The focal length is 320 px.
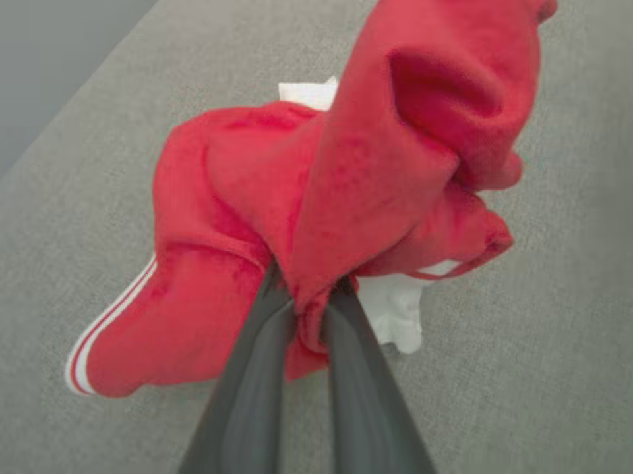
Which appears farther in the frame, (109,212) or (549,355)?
(109,212)

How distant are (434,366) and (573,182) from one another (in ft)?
0.492

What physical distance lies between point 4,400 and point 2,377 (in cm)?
1.3

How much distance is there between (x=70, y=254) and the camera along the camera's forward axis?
7.49 inches

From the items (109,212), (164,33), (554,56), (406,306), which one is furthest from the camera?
(164,33)

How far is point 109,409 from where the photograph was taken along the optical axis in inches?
6.23

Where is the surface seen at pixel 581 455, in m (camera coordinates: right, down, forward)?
(0.131, 0.109, 0.164)

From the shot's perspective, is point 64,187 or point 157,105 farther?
point 157,105

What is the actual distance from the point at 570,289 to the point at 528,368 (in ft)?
0.174

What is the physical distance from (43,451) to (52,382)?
3.3 cm

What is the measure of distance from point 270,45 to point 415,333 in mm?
238

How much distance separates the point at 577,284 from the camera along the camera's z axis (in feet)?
0.623

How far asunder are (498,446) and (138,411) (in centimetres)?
18.0

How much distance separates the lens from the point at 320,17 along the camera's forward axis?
0.855 feet

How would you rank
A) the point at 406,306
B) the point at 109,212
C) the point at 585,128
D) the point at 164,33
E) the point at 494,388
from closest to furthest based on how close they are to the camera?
the point at 406,306 → the point at 494,388 → the point at 109,212 → the point at 585,128 → the point at 164,33

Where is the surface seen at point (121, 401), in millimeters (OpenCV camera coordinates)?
(-101, 86, 160)

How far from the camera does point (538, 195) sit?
0.673 feet

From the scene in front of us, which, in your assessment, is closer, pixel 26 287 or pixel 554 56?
pixel 26 287

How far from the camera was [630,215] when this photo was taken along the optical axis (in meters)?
0.207

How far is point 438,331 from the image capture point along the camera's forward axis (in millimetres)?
175

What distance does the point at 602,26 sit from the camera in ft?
0.855

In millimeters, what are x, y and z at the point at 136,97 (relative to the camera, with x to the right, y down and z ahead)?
(-143, -112, 240)

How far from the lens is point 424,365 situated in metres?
0.170
